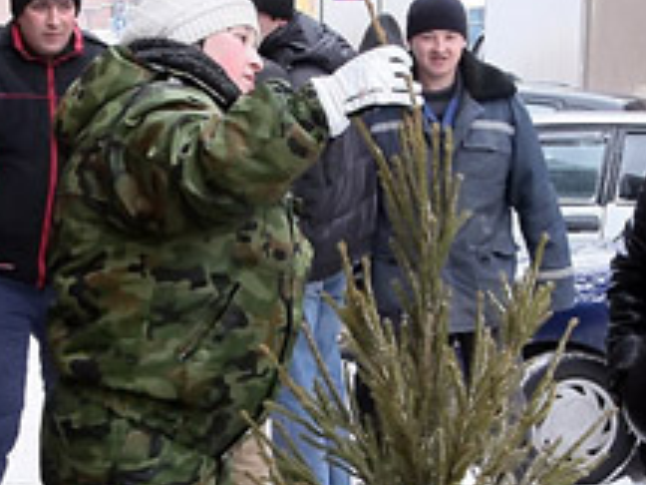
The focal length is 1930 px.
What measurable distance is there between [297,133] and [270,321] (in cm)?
58

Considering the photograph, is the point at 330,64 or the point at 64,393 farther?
the point at 330,64

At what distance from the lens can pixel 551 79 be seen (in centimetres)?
2557

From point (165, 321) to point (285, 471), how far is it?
20.9 inches

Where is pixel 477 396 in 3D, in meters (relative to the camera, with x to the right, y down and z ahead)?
(0.25, 0.25, 3.12)

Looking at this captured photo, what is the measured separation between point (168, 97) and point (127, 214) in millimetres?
233

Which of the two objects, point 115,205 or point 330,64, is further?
point 330,64

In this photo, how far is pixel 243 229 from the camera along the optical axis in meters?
3.79

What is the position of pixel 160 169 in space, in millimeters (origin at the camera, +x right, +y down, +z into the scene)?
(-296, -133, 3514)

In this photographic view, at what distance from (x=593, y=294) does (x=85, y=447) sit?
5.34 m

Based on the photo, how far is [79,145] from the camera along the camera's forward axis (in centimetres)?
371

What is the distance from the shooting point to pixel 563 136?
9929 mm

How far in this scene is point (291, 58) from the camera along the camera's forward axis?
699 centimetres

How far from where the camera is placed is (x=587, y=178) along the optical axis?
32.1 ft

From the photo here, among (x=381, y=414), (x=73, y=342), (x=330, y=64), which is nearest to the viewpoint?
(x=381, y=414)

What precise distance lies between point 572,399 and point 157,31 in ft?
17.0

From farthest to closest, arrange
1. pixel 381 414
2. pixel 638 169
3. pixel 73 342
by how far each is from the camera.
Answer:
pixel 638 169
pixel 73 342
pixel 381 414

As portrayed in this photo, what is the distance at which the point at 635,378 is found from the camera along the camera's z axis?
4.29 metres

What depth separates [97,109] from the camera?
3.71 m

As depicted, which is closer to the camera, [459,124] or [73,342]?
[73,342]

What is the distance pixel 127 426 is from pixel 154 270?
12.1 inches

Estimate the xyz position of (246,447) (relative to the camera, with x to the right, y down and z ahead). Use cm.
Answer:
(-24, 66, 618)

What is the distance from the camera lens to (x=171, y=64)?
378cm
